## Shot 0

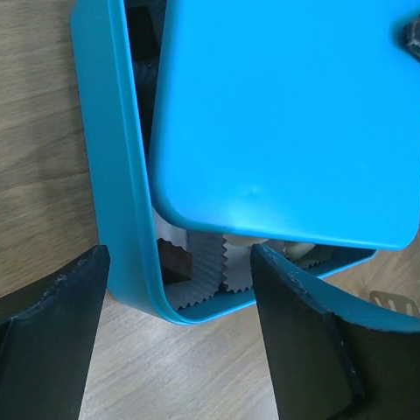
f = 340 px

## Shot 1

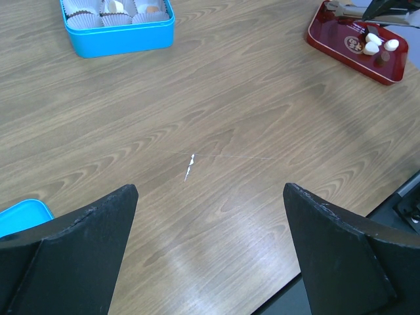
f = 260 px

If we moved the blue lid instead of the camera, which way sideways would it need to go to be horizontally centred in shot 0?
Left

